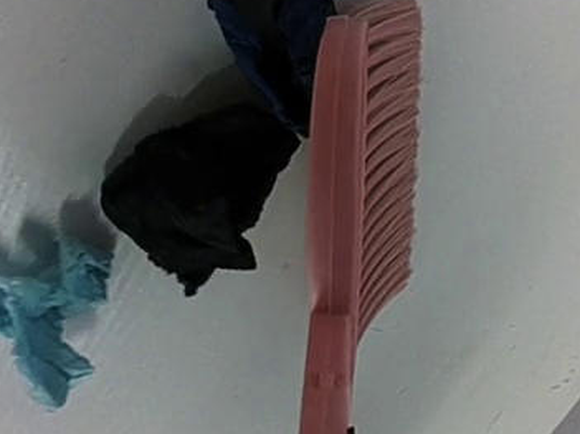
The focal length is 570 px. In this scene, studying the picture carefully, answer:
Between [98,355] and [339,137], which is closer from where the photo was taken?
[339,137]

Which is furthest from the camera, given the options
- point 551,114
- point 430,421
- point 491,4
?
point 430,421

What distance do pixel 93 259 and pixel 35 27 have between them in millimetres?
70

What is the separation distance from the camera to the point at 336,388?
0.096 meters

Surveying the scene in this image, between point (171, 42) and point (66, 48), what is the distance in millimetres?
30

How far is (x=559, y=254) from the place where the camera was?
0.277 metres

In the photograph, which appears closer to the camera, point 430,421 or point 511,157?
point 511,157

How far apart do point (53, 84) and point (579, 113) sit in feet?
0.721

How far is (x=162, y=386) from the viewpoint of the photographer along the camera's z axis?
0.211 metres

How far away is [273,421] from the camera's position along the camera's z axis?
0.802 ft

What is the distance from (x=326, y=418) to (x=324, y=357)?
14 millimetres

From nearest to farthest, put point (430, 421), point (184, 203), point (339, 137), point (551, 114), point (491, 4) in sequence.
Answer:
point (339, 137), point (184, 203), point (491, 4), point (551, 114), point (430, 421)

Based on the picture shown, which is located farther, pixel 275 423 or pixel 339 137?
pixel 275 423

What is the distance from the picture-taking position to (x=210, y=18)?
0.158 m

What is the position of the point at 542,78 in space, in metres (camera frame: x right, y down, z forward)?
(0.106, -0.058, 0.218)

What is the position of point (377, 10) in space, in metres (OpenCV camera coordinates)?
(0.027, -0.063, 0.165)

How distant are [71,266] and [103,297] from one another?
18 mm

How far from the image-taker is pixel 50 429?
0.200 m

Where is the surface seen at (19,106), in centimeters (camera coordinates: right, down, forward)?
(-7.7, -3.0, 14.7)

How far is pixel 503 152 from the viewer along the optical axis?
0.745ft

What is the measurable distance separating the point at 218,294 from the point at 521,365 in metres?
0.204

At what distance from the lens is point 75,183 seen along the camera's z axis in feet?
0.536

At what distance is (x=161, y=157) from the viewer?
0.515ft
